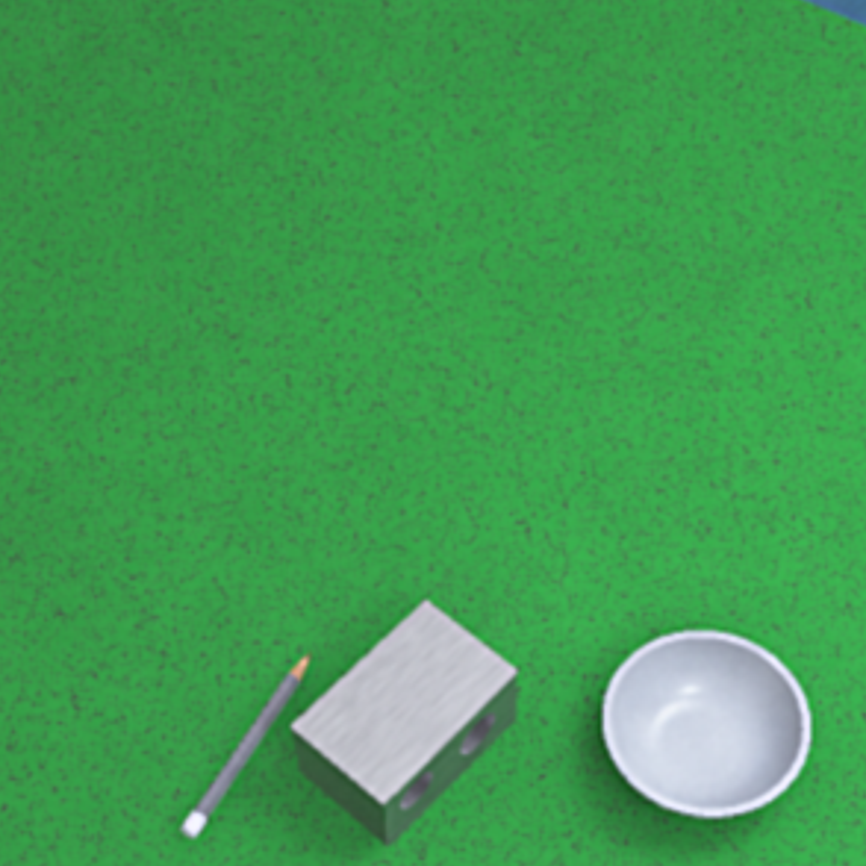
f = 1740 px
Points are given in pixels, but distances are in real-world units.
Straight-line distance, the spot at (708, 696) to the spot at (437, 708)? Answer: 12.7 centimetres.
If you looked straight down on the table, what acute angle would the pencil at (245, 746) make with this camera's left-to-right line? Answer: 61°.
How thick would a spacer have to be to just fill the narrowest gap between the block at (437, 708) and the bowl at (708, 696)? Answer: 3.8 centimetres.
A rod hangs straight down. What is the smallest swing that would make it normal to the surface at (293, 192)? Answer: 0°.
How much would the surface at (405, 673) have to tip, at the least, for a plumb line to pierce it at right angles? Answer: 0°.
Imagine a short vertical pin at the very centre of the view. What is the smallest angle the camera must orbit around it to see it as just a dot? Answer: 37°.
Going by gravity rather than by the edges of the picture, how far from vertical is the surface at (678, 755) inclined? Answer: 90°.
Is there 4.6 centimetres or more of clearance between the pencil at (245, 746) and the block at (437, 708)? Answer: No.
